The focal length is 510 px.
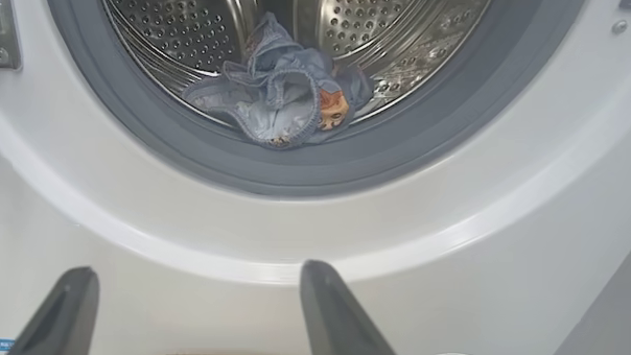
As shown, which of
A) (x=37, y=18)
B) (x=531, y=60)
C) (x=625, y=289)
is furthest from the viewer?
(x=625, y=289)

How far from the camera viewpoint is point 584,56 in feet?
1.215

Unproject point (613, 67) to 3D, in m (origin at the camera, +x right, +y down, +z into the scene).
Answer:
(0.192, -0.072, 0.376)

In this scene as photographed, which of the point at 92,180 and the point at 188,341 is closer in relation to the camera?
the point at 92,180

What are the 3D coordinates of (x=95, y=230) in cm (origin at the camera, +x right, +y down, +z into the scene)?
(-16.2, 4.0, 36.3)

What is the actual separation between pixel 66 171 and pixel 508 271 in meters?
0.360

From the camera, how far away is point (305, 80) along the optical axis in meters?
0.424

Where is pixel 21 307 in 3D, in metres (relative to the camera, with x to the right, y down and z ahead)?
(-0.246, 0.111, 0.399)

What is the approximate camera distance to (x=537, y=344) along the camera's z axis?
52.4 centimetres

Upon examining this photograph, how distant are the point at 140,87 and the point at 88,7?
0.194ft

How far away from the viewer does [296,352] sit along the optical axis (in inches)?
18.80

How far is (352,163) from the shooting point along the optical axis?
0.393 meters

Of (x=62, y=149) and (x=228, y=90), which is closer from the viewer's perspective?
(x=62, y=149)

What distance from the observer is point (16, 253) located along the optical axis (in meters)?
0.364

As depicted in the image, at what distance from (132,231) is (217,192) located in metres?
0.074

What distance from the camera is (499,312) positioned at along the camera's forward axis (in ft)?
1.605

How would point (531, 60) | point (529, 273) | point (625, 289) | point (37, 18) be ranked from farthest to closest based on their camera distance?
1. point (625, 289)
2. point (529, 273)
3. point (531, 60)
4. point (37, 18)

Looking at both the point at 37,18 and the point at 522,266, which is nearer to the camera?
the point at 37,18

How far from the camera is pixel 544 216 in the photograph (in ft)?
1.401

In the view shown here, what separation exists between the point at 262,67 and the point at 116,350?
287mm

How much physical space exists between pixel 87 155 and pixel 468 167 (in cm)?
27.8

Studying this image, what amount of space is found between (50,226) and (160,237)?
0.084 metres

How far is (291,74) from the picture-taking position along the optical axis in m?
0.427
